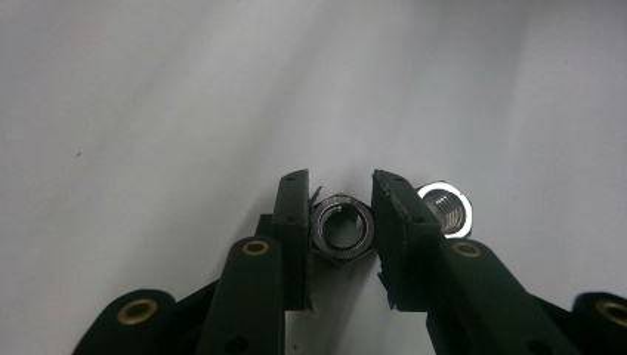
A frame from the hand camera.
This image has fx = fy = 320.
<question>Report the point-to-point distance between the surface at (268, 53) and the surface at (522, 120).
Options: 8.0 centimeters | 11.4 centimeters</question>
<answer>11.4 centimeters</answer>
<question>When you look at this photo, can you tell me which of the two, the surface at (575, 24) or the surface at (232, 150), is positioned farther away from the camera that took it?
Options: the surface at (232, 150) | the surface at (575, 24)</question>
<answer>the surface at (575, 24)</answer>
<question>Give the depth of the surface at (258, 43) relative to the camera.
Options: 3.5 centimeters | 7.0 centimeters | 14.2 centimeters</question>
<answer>14.2 centimeters</answer>
